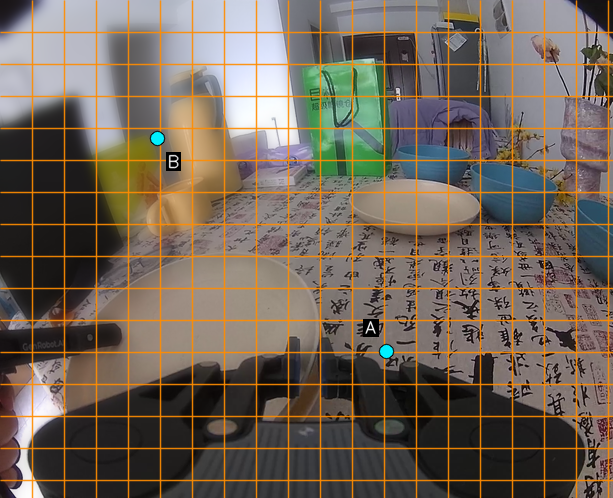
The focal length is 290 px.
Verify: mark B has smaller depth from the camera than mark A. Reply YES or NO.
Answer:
NO
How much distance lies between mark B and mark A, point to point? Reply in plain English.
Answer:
The straight-line distance between mark B and mark A is 4.221 metres.
